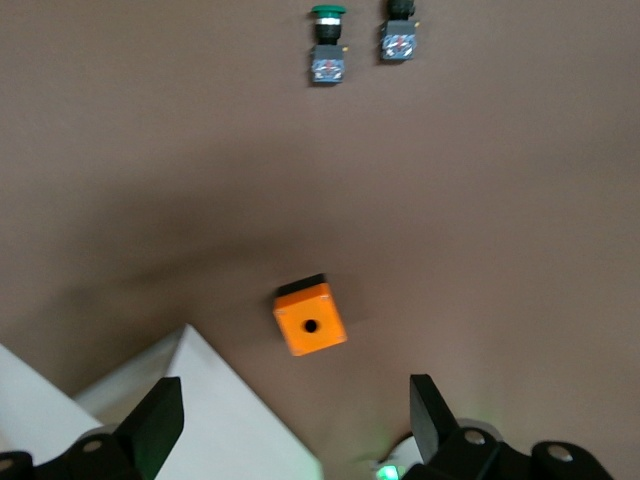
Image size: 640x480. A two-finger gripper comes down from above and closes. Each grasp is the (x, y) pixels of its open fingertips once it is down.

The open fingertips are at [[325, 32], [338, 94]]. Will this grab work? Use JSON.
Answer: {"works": true}

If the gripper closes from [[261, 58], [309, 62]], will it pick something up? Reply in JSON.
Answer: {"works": false, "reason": "finger_hits_object"}

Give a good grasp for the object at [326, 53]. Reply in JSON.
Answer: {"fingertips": [[303, 63], [350, 65]]}

